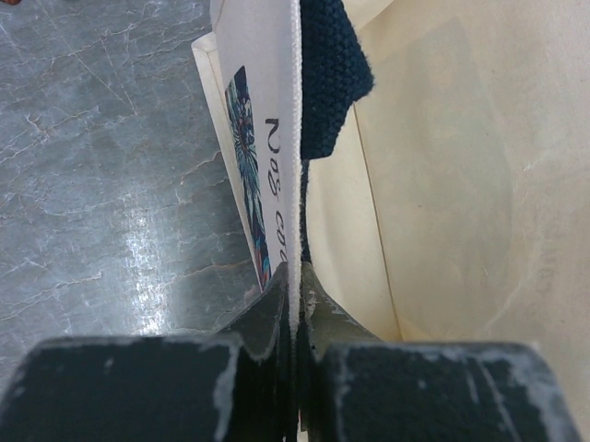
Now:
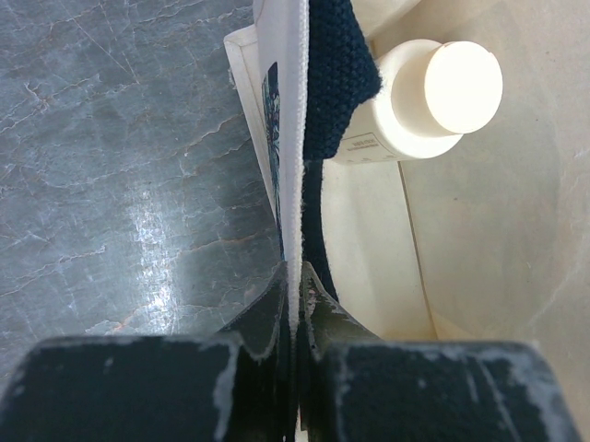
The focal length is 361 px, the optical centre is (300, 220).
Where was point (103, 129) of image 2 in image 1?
[102, 159]
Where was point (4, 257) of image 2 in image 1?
[1, 283]
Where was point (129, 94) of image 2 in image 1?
[127, 125]
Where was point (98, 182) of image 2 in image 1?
[95, 210]
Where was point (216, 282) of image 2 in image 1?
[209, 305]
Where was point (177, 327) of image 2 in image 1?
hidden
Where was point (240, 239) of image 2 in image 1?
[233, 264]
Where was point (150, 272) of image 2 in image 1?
[146, 296]
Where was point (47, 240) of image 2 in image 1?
[44, 267]
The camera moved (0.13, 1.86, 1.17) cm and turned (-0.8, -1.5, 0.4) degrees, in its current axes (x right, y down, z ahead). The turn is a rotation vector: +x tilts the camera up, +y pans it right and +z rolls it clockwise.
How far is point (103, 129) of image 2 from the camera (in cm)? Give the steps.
Same point in image 1: (102, 159)
Lens distortion: small
Without the rotation = (102, 159) rotated by (0.8, 1.5, -0.4) degrees = (113, 156)
Disparity in y = 156 - 129 = 27 px
Pixels from centre = 156 - 220 = -64 px
Depth = (focal length * move down - pixels from centre * move ahead) / disparity = (361 * 1.86 - (-64) * 1.17) / 27 = (671.46 - (-74.88)) / 27 = 746.34 / 27 = 27.6 cm
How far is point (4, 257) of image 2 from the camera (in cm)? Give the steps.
Same point in image 1: (1, 283)
Lens distortion: small
Without the rotation = (1, 283) rotated by (0.8, 1.5, -0.4) degrees = (18, 279)
Disparity in y = 279 - 257 = 22 px
Pixels from centre = 279 - 220 = 59 px
Depth = (focal length * move down - pixels from centre * move ahead) / disparity = (361 * 1.86 - 59 * 1.17) / 22 = (671.46 - 69.03) / 22 = 602.43 / 22 = 27.4 cm
